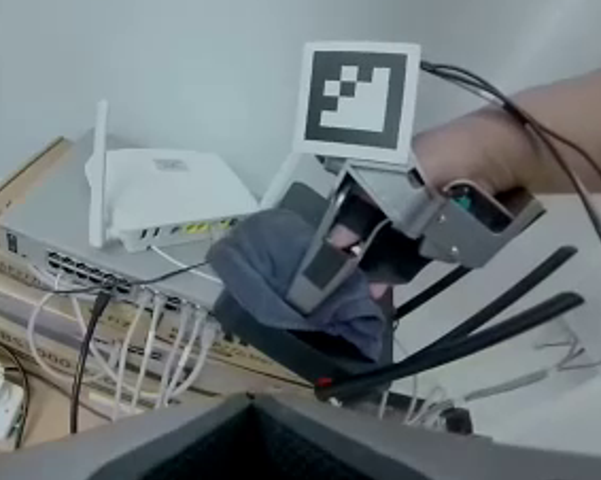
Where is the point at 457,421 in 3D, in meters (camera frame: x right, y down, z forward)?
(0.478, 0.530, 0.857)

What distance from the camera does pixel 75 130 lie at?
1.422 ft

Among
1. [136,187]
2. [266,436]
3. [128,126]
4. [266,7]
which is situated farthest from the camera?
[128,126]

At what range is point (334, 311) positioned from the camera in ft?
0.78

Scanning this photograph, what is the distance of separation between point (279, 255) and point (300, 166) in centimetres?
29.0

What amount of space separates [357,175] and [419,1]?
0.33m

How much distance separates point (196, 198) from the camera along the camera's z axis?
12.79 inches

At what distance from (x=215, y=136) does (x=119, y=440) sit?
0.46 metres

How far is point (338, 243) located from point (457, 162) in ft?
0.30

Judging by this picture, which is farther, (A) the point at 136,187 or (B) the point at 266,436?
(A) the point at 136,187

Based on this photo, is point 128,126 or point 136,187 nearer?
point 136,187

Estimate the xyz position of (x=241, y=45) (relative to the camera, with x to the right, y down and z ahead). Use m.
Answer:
(-0.071, -0.257, 0.379)

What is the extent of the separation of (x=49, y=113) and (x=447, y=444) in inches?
24.36

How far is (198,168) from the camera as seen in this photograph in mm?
361

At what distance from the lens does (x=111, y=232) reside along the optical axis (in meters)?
0.25

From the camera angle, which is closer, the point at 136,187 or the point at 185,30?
the point at 136,187

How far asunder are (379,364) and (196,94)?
0.41 metres

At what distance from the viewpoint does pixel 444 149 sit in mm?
192

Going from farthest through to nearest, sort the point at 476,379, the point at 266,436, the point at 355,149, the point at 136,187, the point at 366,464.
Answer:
the point at 476,379
the point at 136,187
the point at 355,149
the point at 266,436
the point at 366,464

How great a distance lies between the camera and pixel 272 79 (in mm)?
411

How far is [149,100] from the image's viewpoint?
418mm

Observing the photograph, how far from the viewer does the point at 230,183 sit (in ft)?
1.24

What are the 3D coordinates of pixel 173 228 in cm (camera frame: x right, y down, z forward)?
(-12.1, -1.1, 29.0)
